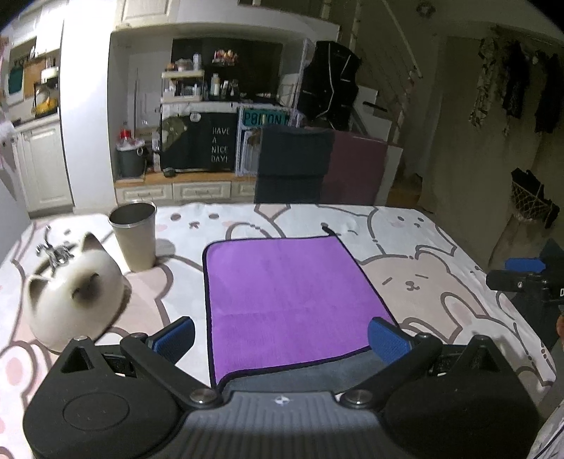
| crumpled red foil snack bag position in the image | No crumpled red foil snack bag in view |
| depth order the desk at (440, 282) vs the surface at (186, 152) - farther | The surface at (186, 152) |
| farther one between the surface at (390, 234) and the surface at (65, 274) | The surface at (390, 234) |
